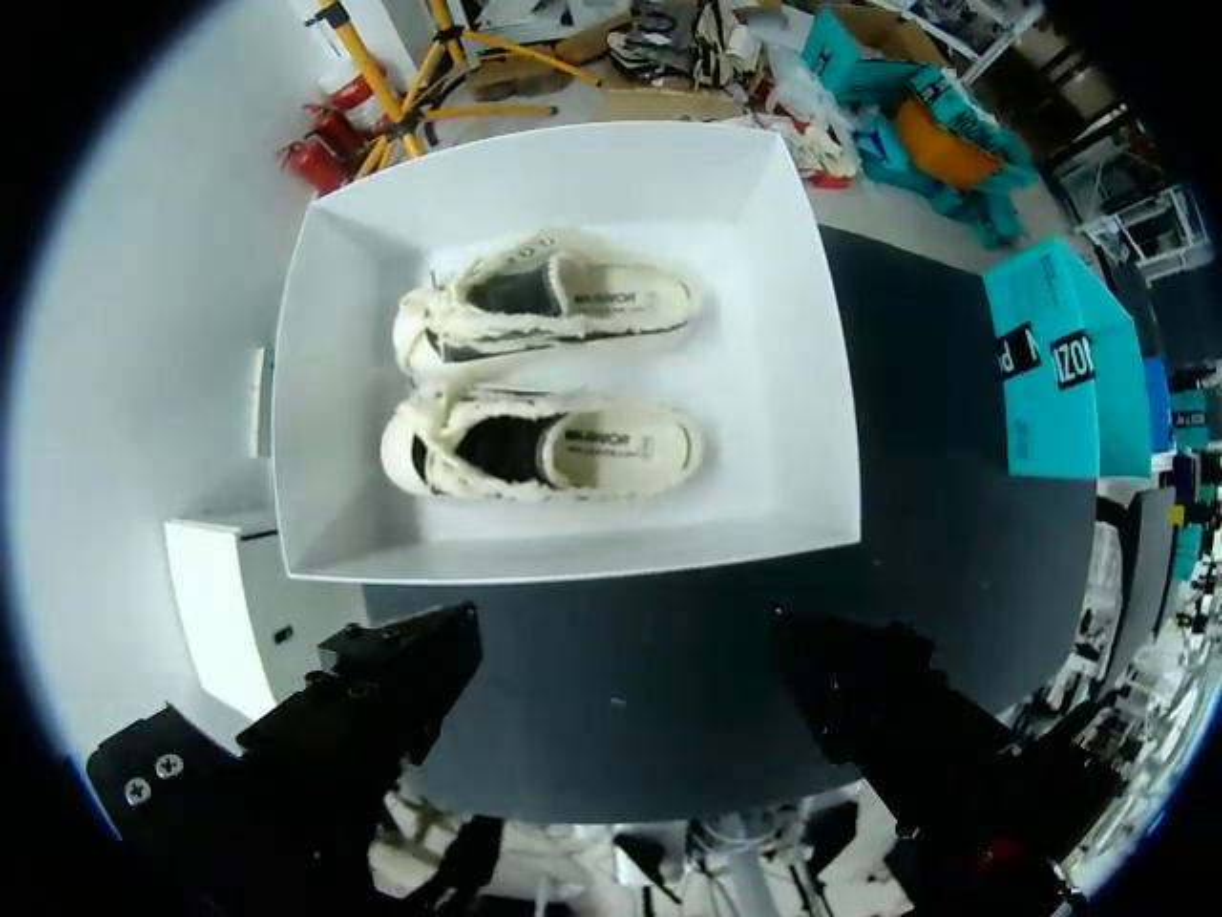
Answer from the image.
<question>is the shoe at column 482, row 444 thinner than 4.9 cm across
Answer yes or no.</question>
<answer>no</answer>
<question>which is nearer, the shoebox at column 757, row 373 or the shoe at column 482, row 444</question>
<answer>Closer: the shoe</answer>
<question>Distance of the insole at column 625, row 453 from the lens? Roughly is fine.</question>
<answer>31 cm, roughly.</answer>
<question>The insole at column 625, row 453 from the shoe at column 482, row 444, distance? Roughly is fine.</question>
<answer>That's roughly 11 cm.</answer>
